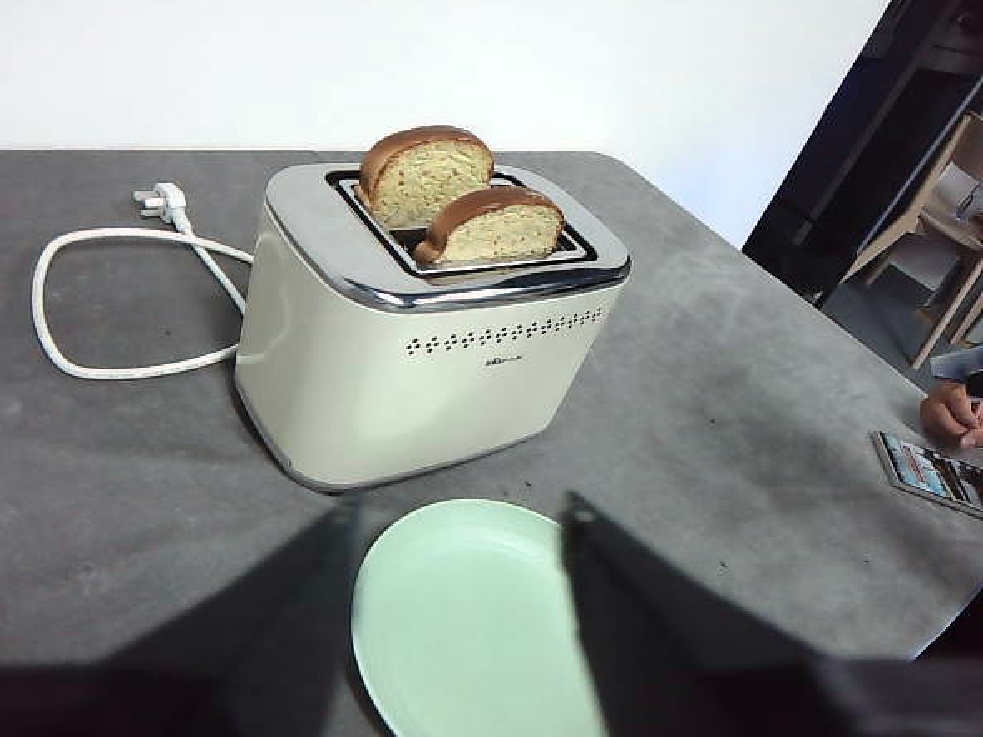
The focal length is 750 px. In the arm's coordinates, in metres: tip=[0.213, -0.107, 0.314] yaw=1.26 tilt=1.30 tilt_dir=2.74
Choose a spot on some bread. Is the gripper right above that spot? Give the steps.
Bread: pixel (426, 173)
Where the gripper would land: below the picture
Error right in the picture ~ 0.004 m
Error up in the picture ~ 0.378 m
Picture right, in the arm's axes = (cos(yaw), sin(yaw)) = (cos(1.26), sin(1.26)) = (0.306, 0.952)
Picture up, in the arm's axes = (-sin(yaw), cos(yaw)) = (-0.952, 0.306)
Move = error right * picture right + error up * picture up = 0.004 * (0.306, 0.952) + 0.378 * (-0.952, 0.306) = (-0.359, 0.119) m
New position = tip + move = (0.213, -0.107) + (-0.359, 0.119) = (-0.146, 0.012) m
Distance to move = sqrt((-0.359)**2 + 0.119**2) = 0.378 m
Lined up (within 0.02 m)? 0.378 >= 0.02, so no
